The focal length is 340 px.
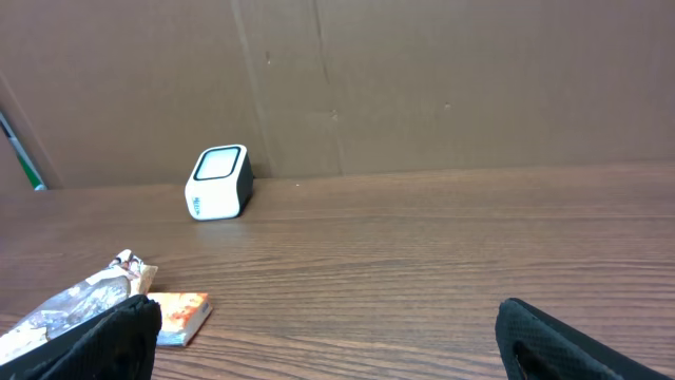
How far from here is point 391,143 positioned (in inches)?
24.07

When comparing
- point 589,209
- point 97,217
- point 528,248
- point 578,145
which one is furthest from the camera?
point 97,217

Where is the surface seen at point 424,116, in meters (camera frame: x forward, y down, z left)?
(0.577, -0.121, -0.152)

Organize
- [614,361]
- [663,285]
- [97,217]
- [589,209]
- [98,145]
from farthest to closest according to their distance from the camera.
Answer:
[98,145] > [97,217] > [589,209] > [663,285] > [614,361]

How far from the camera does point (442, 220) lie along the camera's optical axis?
1.528ft

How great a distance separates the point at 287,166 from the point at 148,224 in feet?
0.887

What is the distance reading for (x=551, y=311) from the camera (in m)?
0.305

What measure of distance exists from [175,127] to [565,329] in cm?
76.3

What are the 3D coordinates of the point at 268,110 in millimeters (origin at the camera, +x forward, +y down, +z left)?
(642, -146, 123)

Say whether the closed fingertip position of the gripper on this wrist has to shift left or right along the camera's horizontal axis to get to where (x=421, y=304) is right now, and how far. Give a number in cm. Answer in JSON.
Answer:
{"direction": "right", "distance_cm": 8.6}

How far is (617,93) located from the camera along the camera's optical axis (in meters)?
0.495

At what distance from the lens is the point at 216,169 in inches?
22.67

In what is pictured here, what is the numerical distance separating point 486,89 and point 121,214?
2.254 ft

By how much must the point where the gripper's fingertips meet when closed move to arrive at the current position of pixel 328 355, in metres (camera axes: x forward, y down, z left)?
(0.206, 0.112, 0.005)

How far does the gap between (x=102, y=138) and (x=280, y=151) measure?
0.445 meters

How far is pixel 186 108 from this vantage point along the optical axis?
686 mm

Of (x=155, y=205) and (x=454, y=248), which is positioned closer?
(x=454, y=248)

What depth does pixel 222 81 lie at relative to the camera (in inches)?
25.14

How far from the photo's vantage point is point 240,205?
0.560 m

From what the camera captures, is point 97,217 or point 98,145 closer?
point 97,217

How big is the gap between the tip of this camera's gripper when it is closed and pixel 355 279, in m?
0.299

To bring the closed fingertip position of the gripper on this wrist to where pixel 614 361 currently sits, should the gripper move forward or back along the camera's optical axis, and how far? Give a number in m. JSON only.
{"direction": "back", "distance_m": 0.033}

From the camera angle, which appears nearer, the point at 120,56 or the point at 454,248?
the point at 454,248

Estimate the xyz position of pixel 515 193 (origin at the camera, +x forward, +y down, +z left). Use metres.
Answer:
(0.497, 0.008, -0.264)

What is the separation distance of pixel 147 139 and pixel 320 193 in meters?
0.433

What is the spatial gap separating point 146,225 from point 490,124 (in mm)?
607

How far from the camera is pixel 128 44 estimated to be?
2.149 feet
